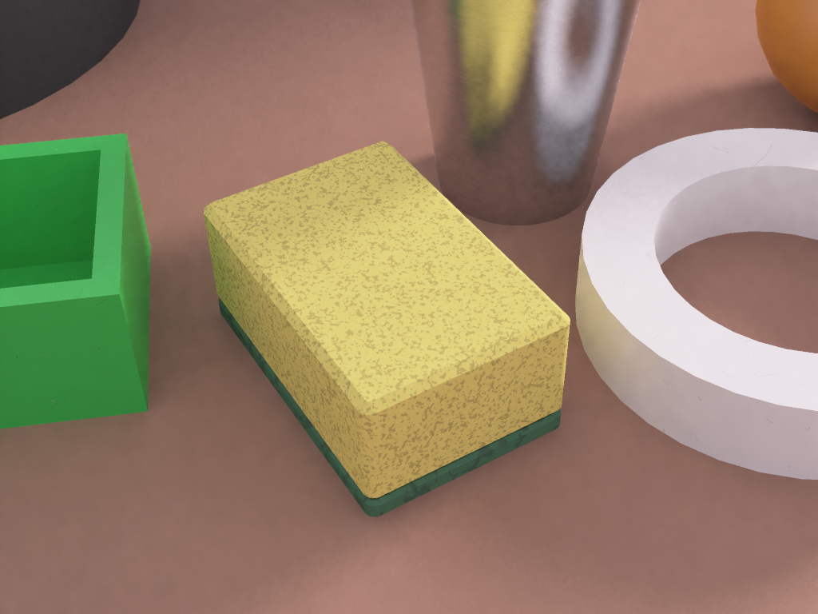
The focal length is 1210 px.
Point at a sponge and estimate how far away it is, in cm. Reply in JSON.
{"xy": [387, 323], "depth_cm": 27.7}
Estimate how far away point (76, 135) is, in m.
0.403
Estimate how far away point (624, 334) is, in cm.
29.8
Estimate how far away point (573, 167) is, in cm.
35.2
